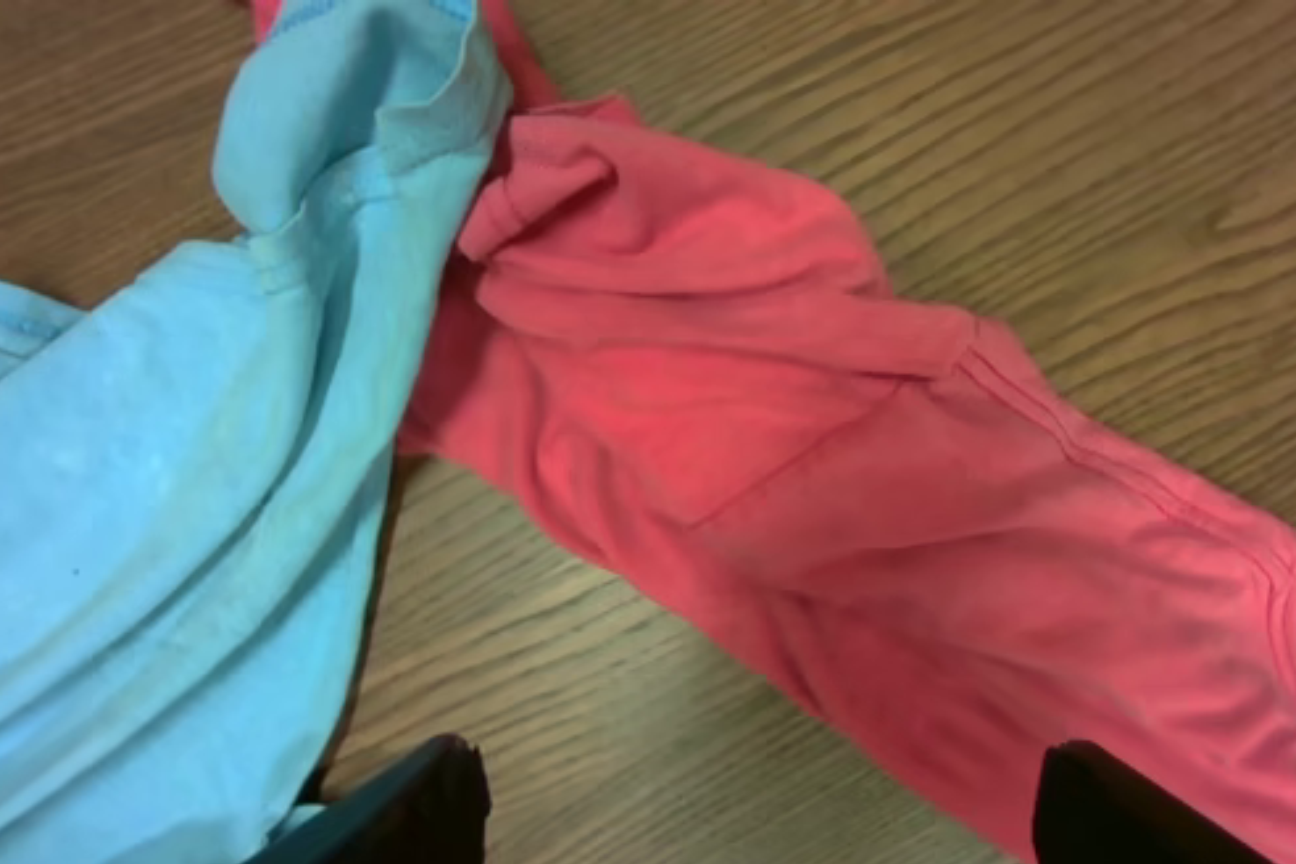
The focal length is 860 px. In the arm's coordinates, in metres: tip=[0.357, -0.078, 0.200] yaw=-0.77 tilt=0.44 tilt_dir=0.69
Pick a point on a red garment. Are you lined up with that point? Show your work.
Red garment: pixel (978, 551)
Spot straight below the gripper: (732, 576)
Error right in the image ~ 0.086 m
Error up in the image ~ 0.010 m
Image right, in the arm's axes = (cos(yaw), sin(yaw)) = (cos(-0.77), sin(-0.77)) = (0.718, -0.696)
Image up, in the arm's axes = (-sin(yaw), cos(yaw)) = (0.696, 0.718)
Move = error right * image right + error up * image up = 0.086 * (0.718, -0.696) + 0.010 * (0.696, 0.718) = (0.069, -0.053) m
New position = tip + move = (0.357, -0.078) + (0.069, -0.053) = (0.426, -0.131) m
Distance to move = sqrt(0.069**2 + (-0.053)**2) = 0.087 m
Lined up (within 0.02 m)? 0.087 >= 0.02, so no
